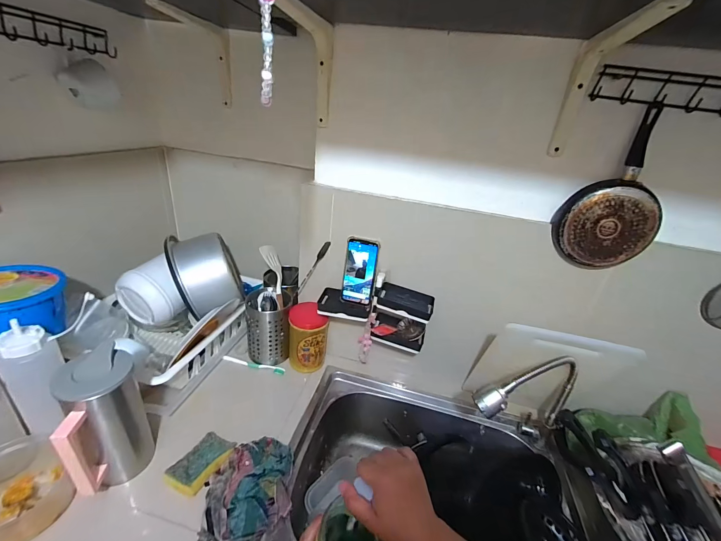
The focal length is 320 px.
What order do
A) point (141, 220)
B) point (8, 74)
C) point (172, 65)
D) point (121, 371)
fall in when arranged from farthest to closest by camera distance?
point (141, 220) > point (172, 65) > point (8, 74) > point (121, 371)

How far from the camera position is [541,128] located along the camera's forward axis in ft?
1.96

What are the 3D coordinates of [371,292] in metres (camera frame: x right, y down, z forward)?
(0.026, 0.053, 0.757)

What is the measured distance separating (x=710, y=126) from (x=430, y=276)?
54.9 centimetres

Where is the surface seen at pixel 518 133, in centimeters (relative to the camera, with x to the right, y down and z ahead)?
(31.0, -27.0, 62.0)

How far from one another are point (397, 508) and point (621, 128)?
0.68 meters

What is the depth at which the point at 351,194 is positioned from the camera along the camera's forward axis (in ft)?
2.31

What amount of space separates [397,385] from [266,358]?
0.36 meters

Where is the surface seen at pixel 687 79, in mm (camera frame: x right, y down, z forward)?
(519, -303, 500)

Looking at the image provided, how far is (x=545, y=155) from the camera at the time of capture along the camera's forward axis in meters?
0.61

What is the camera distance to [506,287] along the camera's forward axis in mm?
751

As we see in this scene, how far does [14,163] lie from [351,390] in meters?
0.88

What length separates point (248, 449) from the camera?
24.88 inches

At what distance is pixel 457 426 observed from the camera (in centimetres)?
80.2

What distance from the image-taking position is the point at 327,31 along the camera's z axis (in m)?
0.60

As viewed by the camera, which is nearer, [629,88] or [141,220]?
[629,88]

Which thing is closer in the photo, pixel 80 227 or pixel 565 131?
pixel 565 131

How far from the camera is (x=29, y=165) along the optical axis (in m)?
0.66

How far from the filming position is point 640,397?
722 mm

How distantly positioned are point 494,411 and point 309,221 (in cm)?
54.4

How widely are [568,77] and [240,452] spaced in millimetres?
916

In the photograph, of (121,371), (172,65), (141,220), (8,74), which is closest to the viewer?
(121,371)

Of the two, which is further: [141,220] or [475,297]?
[141,220]
